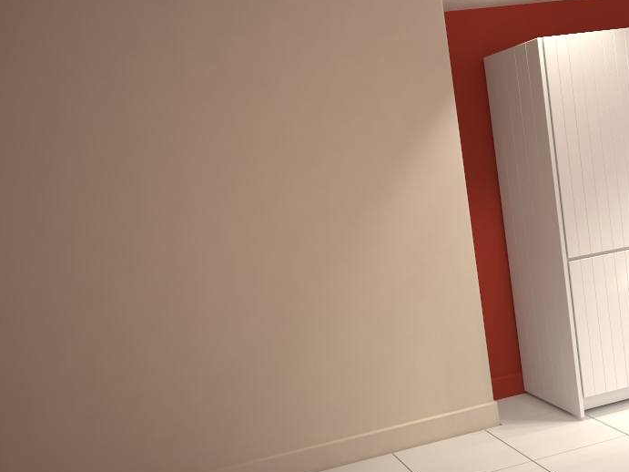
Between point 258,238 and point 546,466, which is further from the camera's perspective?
point 258,238

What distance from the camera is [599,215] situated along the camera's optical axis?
469 cm

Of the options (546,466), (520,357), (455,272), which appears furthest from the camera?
(520,357)

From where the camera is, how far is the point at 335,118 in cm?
460

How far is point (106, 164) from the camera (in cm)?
432

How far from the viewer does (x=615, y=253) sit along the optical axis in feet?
15.5

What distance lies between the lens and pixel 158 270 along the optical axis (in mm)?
4413

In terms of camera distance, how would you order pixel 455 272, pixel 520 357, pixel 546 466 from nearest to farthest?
1. pixel 546 466
2. pixel 455 272
3. pixel 520 357

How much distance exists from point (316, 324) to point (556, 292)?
1.47 metres

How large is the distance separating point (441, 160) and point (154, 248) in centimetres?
173

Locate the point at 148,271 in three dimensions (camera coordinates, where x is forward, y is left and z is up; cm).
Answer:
(440, 89, -19)

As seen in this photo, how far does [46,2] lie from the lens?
13.8 ft

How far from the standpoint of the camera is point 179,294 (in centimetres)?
444

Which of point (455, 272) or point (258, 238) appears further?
point (455, 272)

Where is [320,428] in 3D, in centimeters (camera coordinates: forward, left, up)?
(467, -4, -112)

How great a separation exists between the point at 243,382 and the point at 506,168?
215 centimetres

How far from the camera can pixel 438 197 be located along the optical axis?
4770 millimetres

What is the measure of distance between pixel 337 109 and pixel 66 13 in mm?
1500

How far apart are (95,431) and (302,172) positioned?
1798 mm

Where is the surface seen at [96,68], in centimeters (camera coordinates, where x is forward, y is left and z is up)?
(429, 113, 87)

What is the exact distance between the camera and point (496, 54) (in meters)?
5.04

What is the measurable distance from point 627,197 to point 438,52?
142 centimetres

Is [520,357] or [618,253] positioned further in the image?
[520,357]
